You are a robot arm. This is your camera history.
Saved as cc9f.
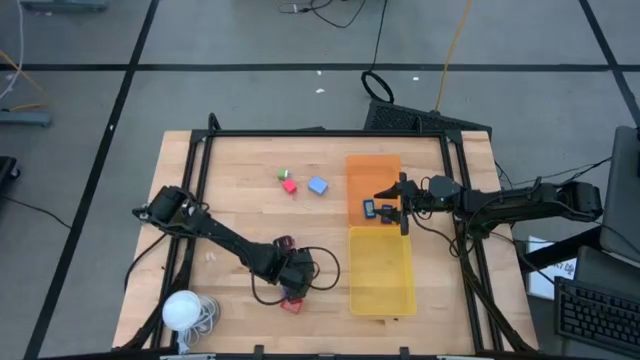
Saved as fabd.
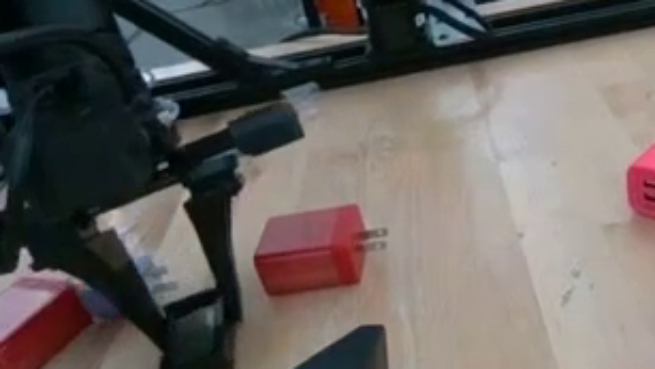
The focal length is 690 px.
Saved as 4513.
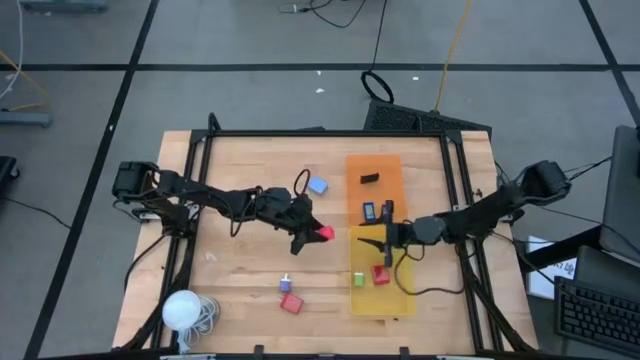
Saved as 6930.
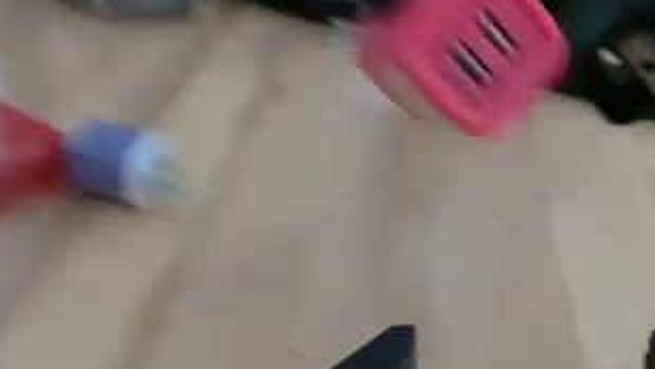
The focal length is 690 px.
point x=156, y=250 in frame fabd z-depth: 48.2 cm.
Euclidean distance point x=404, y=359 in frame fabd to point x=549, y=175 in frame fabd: 17.7 cm.
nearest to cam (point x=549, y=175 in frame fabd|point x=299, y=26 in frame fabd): Point x=549, y=175 in frame fabd.
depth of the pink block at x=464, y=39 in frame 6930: 14.8 cm.
